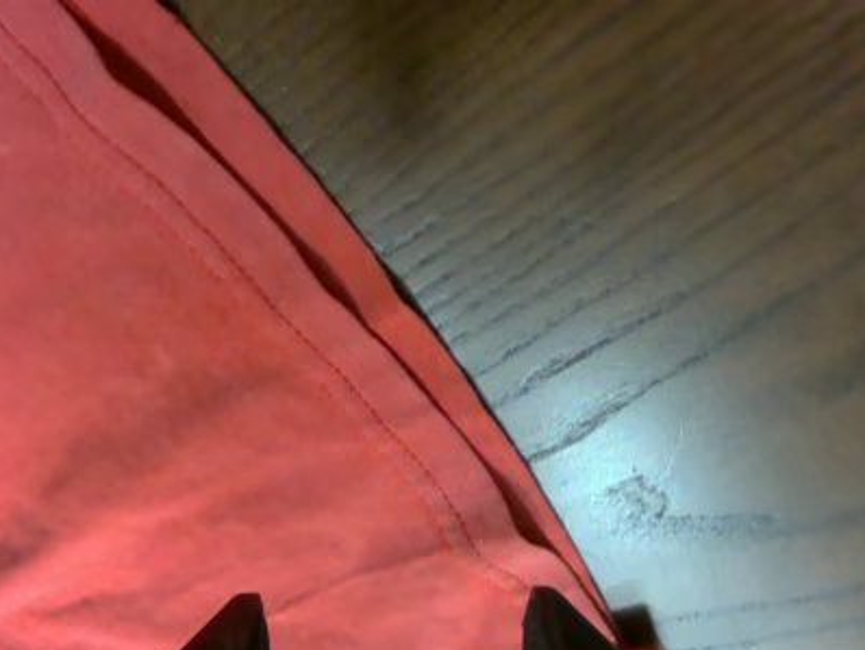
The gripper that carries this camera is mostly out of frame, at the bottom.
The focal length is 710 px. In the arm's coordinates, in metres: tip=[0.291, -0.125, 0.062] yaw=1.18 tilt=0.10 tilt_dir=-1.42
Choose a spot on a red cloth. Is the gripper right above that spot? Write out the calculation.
Red cloth: at (90, 409)
Going straight down, the gripper lands at: (420, 390)
Error right in the picture ≈ -0.082 m
Error up in the picture ≈ -0.010 m
Picture right, in the arm's axes = (cos(yaw), sin(yaw)) = (cos(1.18), sin(1.18)) = (0.381, 0.925)
Picture up, in the arm's axes = (-sin(yaw), cos(yaw)) = (-0.925, 0.381)
Move = error right × picture right + error up × picture up = -0.082 × (0.381, 0.925) + (-0.010) × (-0.925, 0.381) = (-0.022, -0.080) m
New position = tip + move = (0.291, -0.125) + (-0.022, -0.080) = (0.269, -0.205) m
Length of the move = √((-0.022)² + (-0.080)²) = 0.083 m
Lined up (within 0.02 m)? 0.083 ≥ 0.02, so no
